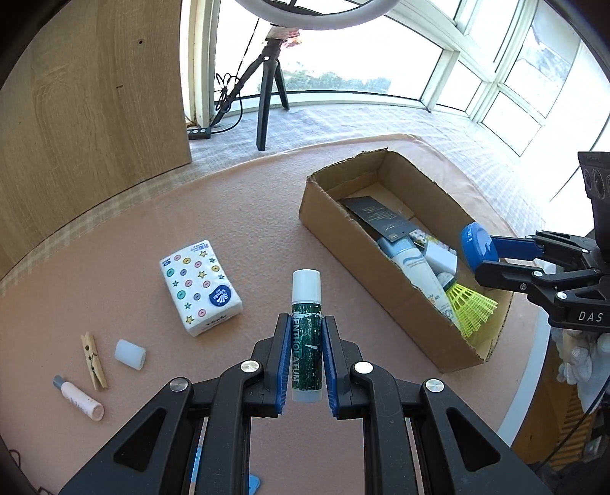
Find the depth of the small translucent white cap located at <130, 354>. [inches]
Answer:
6.0
In terms of distance to the camera, which is greater: the open brown cardboard box located at <362, 244> or pixel <161, 197>?
Answer:
pixel <161, 197>
Does the camera see pixel <206, 79> from a shorter distance than pixel <447, 359>?
Answer:
nope
Can you tell me whether pixel <120, 292> or pixel <217, 156> is closer to the camera?
Answer:
pixel <120, 292>
Compute the norm of the vector from the small translucent white cap located at <130, 354> to the open brown cardboard box located at <362, 244>. [inches]
Answer:
9.3
Depth reading at pixel <223, 368> in inches?
Answer:
7.0
I need to know if pixel <374, 143> is closer than 40 inches to the camera.
Answer:
yep
